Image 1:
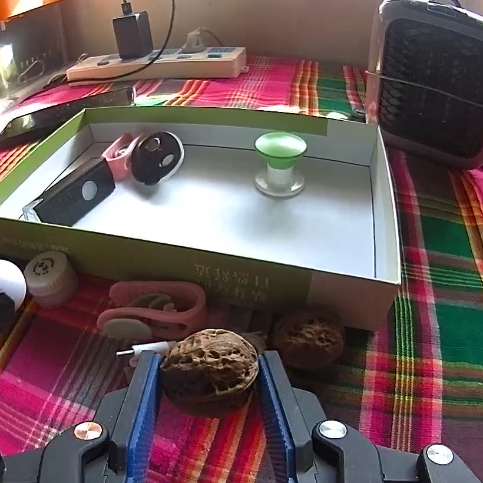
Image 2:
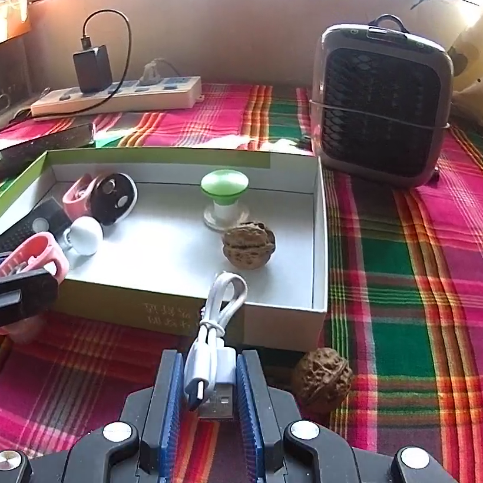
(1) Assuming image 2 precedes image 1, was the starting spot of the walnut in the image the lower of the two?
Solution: No
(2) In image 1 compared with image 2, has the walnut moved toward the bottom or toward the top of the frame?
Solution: Toward the bottom
